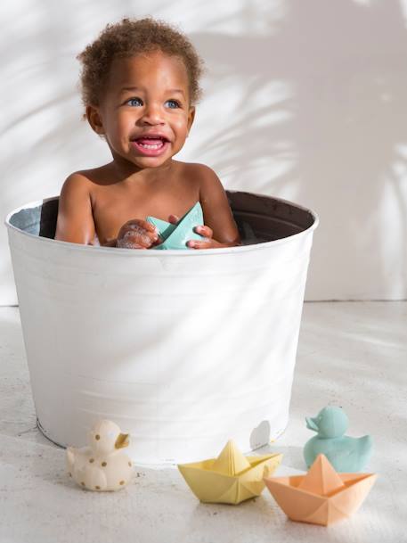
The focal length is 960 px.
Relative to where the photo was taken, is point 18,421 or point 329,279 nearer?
point 18,421

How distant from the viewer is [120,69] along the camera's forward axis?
4.97ft

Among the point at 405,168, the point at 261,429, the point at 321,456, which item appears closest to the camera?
the point at 321,456

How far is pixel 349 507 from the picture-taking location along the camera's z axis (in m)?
1.23

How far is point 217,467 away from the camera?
1.28 meters

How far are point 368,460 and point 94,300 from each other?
452mm

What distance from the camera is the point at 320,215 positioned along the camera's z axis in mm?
2201

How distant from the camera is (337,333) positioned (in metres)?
2.00

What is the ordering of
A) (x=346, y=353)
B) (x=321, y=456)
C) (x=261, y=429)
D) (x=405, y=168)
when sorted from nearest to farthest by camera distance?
(x=321, y=456) → (x=261, y=429) → (x=346, y=353) → (x=405, y=168)

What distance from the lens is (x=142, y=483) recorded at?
1340 millimetres

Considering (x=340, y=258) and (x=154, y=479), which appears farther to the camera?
(x=340, y=258)

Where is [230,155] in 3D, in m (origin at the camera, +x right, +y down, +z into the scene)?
(0.06, -0.26, 2.16)

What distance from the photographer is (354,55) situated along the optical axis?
2117 millimetres

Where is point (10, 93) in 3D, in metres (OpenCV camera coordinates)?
(-0.42, -0.39, 2.08)

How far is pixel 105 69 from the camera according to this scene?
155cm

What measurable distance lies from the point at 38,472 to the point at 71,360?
0.17 meters

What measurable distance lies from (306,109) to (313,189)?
0.60 ft

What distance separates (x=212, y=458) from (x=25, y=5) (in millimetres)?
1144

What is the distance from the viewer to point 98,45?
1558 millimetres

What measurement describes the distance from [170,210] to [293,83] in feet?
2.22

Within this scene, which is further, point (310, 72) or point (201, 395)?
point (310, 72)

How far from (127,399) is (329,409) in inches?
11.2

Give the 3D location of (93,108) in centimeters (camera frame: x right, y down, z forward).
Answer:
(-19, -27, 161)
